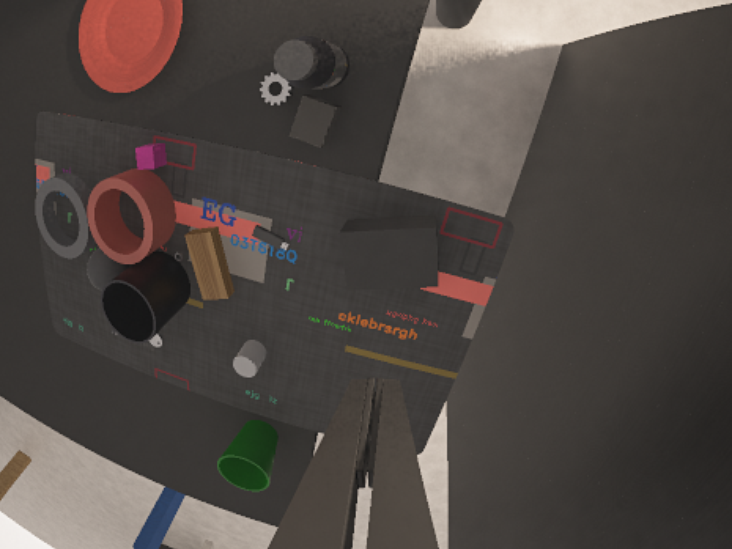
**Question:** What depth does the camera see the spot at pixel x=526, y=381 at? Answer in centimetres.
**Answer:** 64.7

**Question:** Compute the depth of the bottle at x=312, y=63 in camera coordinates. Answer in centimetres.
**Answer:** 27.7

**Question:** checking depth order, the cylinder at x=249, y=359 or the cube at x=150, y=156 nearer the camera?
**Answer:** cube

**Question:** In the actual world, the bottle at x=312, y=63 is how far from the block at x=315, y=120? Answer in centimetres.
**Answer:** 9.7

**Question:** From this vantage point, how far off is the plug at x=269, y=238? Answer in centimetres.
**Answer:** 44.5

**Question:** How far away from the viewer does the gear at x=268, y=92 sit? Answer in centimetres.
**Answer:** 38.1

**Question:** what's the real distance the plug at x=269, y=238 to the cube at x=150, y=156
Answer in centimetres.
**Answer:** 16.0

